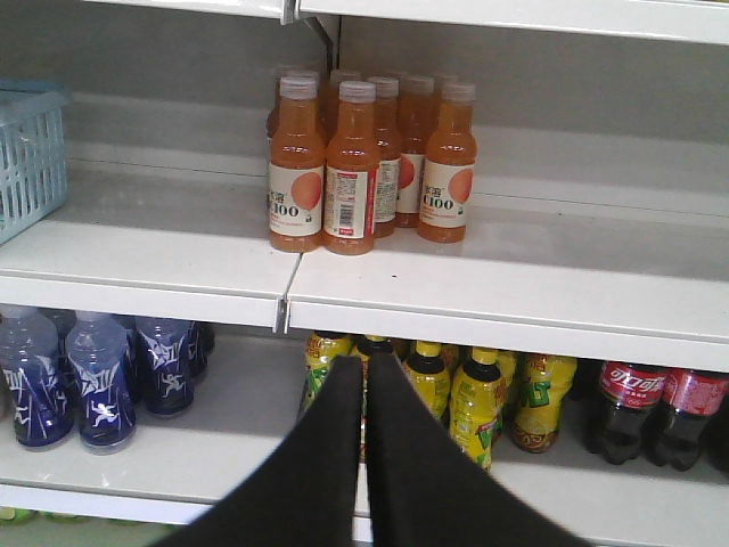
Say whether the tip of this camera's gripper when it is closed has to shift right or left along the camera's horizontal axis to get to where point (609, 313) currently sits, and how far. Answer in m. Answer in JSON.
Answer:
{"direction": "right", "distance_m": 0.261}

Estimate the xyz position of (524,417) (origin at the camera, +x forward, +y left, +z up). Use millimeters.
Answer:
(801, -231, -228)

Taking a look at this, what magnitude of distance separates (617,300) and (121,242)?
575mm

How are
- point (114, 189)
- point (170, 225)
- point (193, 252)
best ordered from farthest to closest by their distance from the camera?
point (114, 189) > point (170, 225) > point (193, 252)

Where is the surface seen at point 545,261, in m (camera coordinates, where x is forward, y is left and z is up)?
(0.709, -0.231, -0.006)

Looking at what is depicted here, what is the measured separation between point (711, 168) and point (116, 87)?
2.919 ft

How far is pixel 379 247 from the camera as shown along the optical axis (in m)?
0.709

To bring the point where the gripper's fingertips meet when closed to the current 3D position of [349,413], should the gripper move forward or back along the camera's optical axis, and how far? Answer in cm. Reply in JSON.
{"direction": "back", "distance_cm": 3.0}

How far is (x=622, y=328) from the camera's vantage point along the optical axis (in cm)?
57.1

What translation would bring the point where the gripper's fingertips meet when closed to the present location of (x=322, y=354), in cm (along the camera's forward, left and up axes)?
(62.8, 5.1, -10.1)

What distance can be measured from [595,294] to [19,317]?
0.684 meters

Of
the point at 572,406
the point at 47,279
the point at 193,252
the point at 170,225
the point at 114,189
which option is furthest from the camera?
the point at 572,406

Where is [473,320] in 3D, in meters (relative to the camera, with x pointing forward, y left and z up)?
(0.573, -0.114, -0.065)

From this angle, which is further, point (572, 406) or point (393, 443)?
point (572, 406)

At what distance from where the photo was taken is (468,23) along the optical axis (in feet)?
1.460

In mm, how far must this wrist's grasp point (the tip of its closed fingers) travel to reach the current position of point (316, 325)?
470

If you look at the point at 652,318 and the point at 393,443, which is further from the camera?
the point at 652,318

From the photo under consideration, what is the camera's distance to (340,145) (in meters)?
0.640

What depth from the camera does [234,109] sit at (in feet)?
2.799

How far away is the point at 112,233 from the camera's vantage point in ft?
2.280

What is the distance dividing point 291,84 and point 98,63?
15.62 inches

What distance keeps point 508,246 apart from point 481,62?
0.887 feet

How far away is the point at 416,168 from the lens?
0.739 metres

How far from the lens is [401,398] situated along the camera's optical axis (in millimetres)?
96

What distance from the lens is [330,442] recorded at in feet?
0.270

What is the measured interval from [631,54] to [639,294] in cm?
35.3

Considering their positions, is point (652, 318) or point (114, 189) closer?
point (652, 318)
